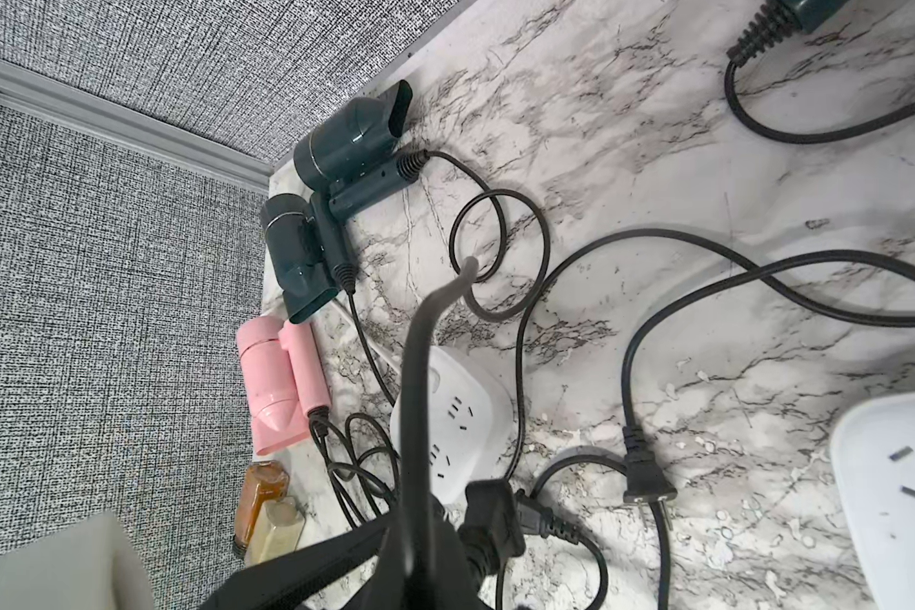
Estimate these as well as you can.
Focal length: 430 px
Suppose a depth sensor's output is colored so far things are bright and near things are dark. Which of the pink blow dryer at (281,368) or the white power strip at (470,403) shows up darker?

the white power strip

If the arm slides the black plug at (651,488) to the left in the image, does that move it toward or away from the white power strip at (470,403)?

toward

Would a student be correct in claiming the camera is closer to the black plug at (651,488) than to the pink blow dryer at (281,368)?

yes

Turn the image a quarter turn counterclockwise. Which of the pink blow dryer at (281,368) or the black plug at (651,488) would then be further right?

the black plug

Pushing the black plug at (651,488) over toward the white power strip at (470,403): right or left, camera view?

left

